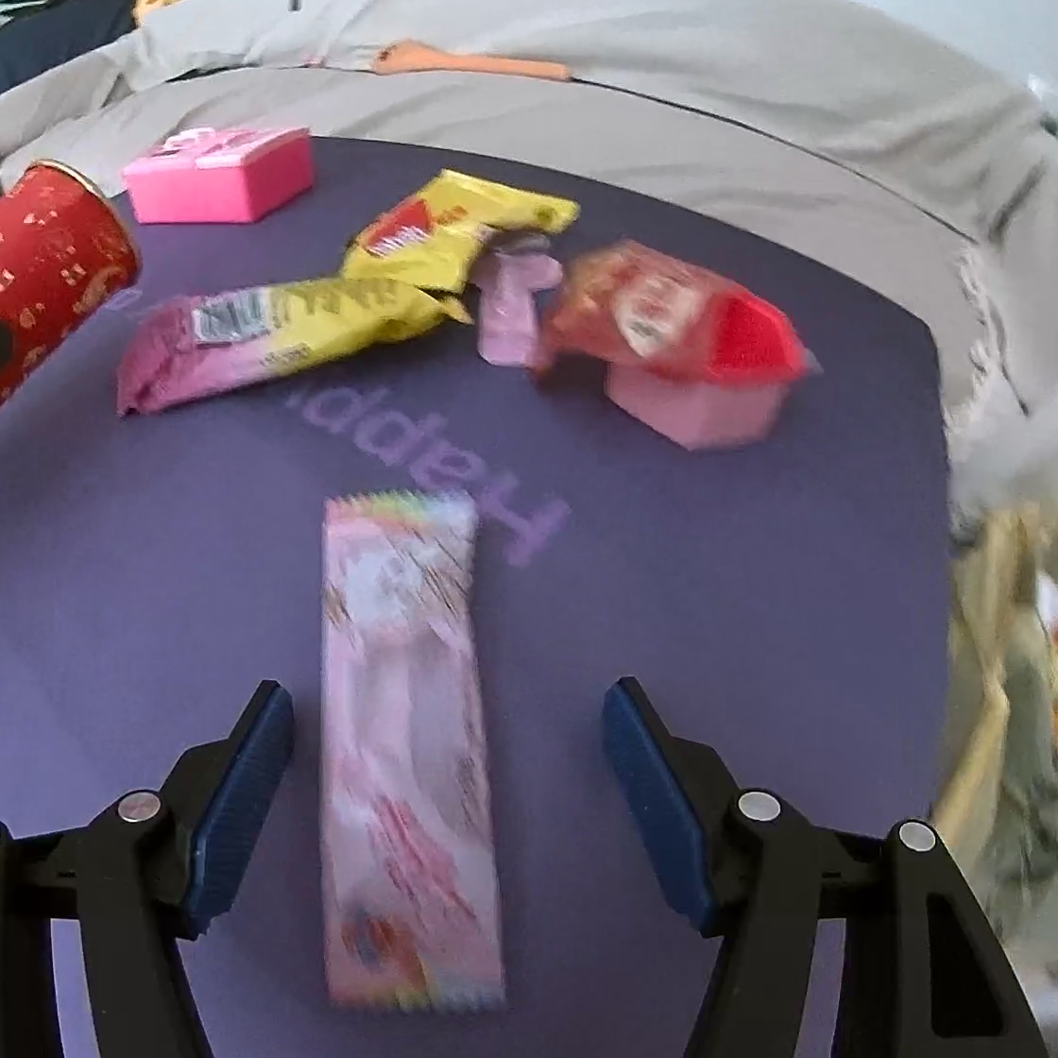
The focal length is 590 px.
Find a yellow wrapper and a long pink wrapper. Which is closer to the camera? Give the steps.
Yellow wrapper: pixel (447, 231), depth: about 22.5 cm
Long pink wrapper: pixel (409, 742), depth: about 11.7 cm
Compare the depths: 11.7 < 22.5
Answer: long pink wrapper
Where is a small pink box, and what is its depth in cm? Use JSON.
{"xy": [692, 401], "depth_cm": 16.1}
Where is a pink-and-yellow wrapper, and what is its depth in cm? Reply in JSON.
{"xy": [277, 335], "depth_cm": 18.0}
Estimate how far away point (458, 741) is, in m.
0.118
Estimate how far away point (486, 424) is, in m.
0.181
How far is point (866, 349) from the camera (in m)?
0.222
